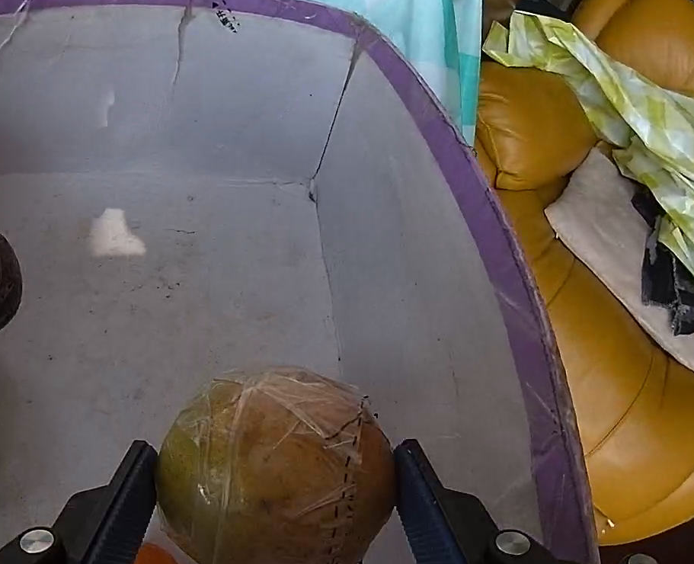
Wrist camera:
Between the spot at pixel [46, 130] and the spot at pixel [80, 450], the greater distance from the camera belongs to the spot at pixel [46, 130].
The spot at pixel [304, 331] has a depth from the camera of 0.227 m.
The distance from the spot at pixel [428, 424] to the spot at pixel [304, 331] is 0.093 m.
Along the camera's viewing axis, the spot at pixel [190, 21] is 0.197 m out.
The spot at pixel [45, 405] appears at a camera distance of 0.163 m.
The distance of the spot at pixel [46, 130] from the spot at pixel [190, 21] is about 0.102 m.
